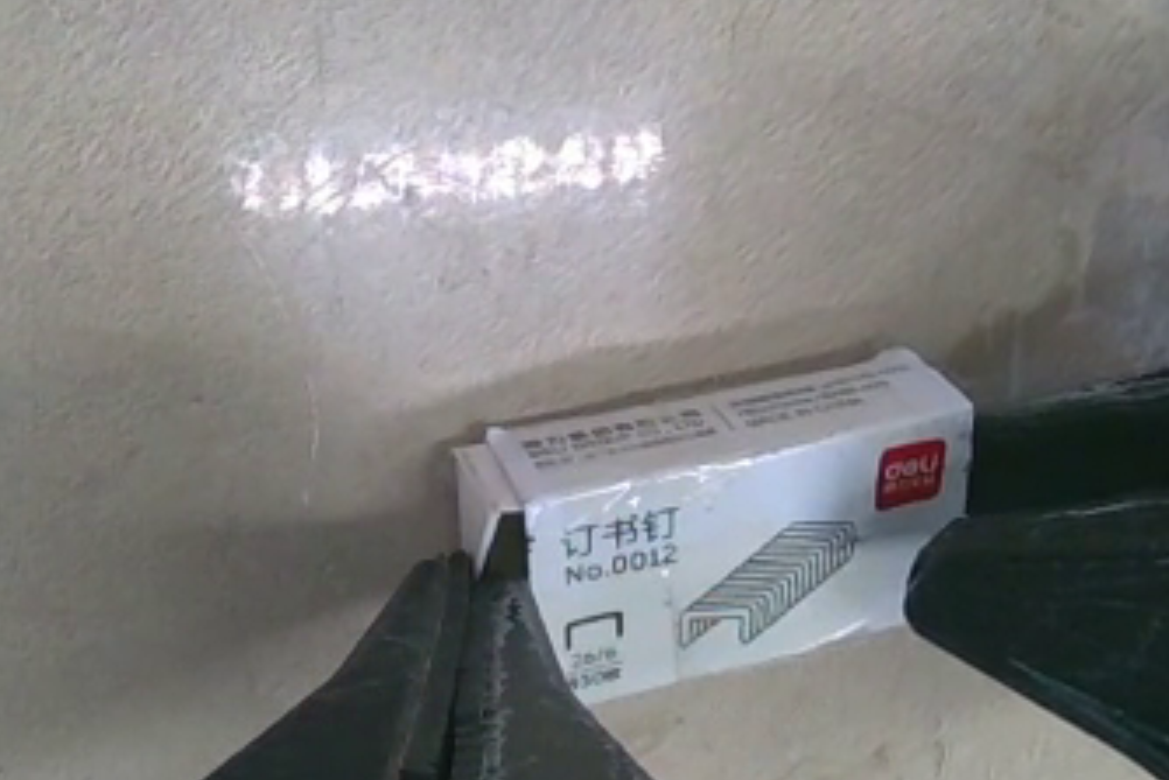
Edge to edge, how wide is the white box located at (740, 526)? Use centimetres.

3.2 centimetres.

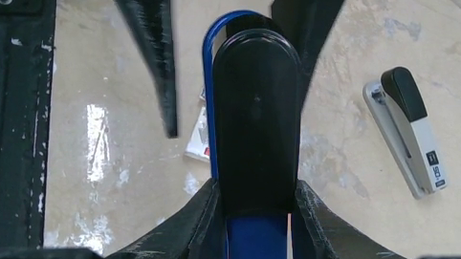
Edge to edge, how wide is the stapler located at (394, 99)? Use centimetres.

5.4 centimetres.

